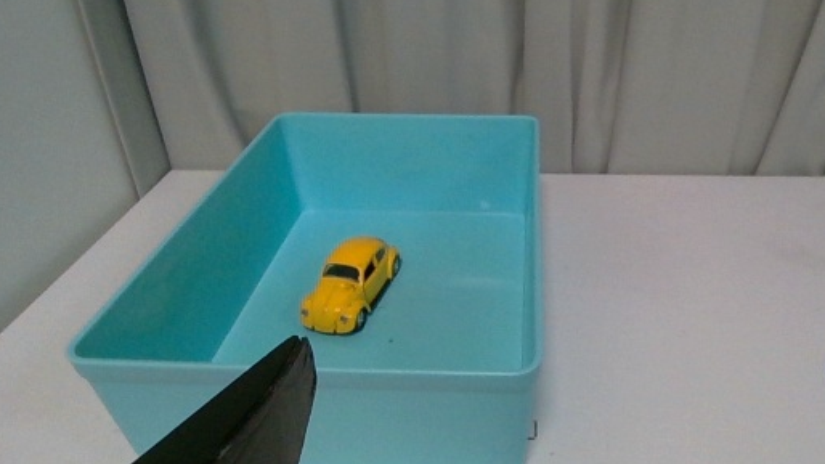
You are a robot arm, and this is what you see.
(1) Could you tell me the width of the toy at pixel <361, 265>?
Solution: roughly 0.045 m
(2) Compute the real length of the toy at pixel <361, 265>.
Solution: roughly 0.082 m
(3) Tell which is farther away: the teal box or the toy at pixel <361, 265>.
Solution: the teal box
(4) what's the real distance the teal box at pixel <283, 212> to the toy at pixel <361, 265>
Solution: roughly 0.145 m
